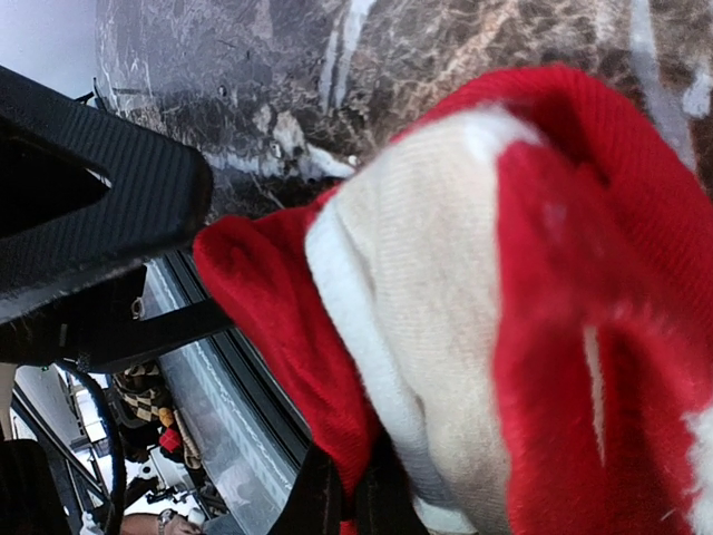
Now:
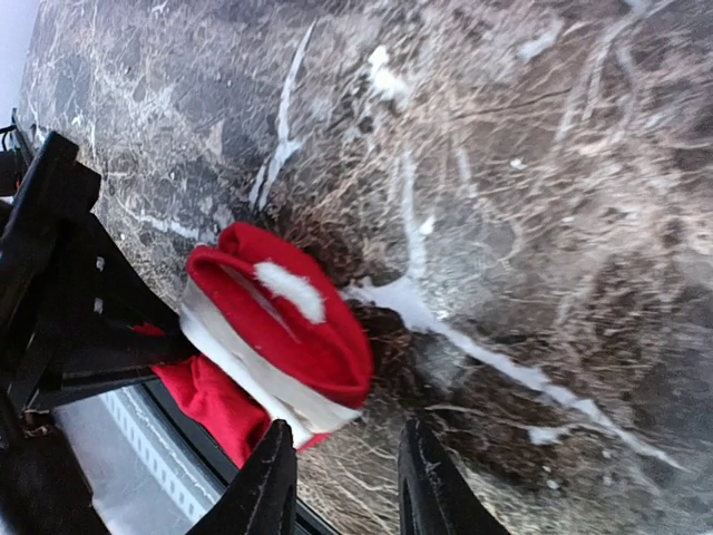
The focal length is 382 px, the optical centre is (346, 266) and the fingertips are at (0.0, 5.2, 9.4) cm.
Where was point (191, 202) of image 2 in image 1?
[245, 120]
